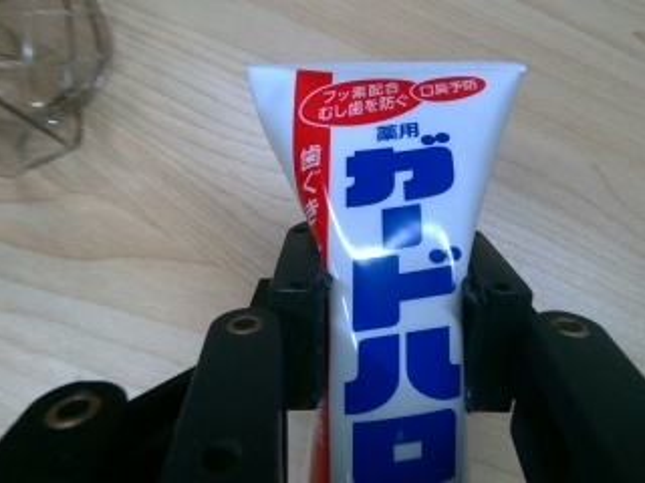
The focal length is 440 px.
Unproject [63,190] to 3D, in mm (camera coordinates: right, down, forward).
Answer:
(-91, -18, 159)

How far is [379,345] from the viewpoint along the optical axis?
82 mm

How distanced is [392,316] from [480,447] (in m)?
0.074

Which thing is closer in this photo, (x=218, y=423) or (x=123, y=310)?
(x=218, y=423)

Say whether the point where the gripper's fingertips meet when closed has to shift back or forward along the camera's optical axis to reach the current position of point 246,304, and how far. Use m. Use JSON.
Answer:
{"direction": "forward", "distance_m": 0.033}

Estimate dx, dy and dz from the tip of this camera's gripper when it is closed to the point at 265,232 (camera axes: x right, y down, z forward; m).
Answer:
(-0.034, -0.010, 0.039)

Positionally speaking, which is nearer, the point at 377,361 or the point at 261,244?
the point at 377,361

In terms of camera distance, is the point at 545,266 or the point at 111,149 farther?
the point at 111,149

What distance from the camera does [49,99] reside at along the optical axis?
0.152 metres

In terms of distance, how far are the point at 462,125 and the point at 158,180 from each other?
0.115 m

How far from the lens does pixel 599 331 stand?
0.224 ft

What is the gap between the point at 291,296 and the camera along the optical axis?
76mm

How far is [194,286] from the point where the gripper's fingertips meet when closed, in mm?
68

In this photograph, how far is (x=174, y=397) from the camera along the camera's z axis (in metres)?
0.069

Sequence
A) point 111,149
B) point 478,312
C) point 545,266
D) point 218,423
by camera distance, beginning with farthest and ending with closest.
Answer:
point 111,149 > point 545,266 > point 478,312 > point 218,423

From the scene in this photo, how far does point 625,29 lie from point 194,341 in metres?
0.199

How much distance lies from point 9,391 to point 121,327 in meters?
0.039

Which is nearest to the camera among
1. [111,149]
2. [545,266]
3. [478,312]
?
[478,312]

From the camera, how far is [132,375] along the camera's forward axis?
141 mm

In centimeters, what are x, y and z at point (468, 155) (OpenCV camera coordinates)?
(2.7, -1.6, 8.0)

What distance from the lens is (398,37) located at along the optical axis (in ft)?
0.555

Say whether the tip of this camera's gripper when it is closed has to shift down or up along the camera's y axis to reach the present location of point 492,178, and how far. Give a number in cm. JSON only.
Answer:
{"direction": "up", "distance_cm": 2.9}

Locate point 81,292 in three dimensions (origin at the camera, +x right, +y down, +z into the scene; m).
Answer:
(-0.080, 0.017, 0.149)

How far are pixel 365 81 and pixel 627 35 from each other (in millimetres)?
148

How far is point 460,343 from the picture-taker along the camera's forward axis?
0.267 ft

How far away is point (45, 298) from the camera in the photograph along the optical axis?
0.489 ft

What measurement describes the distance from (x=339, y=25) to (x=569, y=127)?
0.096 meters
